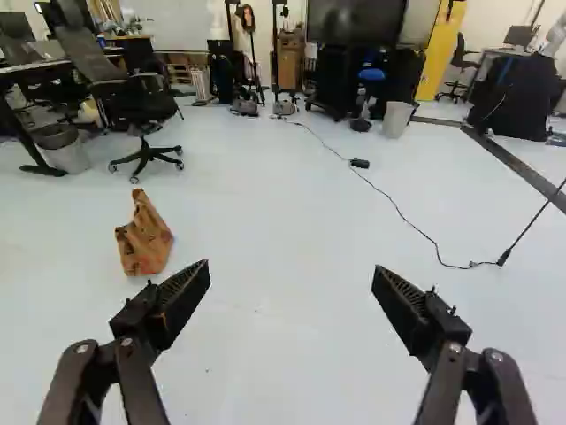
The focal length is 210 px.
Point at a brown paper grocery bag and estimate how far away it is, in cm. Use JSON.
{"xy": [143, 237], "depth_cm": 109.1}
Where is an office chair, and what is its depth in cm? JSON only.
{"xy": [141, 106], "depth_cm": 165.7}
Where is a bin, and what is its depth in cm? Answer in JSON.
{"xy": [63, 149], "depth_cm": 179.5}
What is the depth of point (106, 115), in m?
1.510
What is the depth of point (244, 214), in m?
1.568
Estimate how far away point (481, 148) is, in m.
2.683
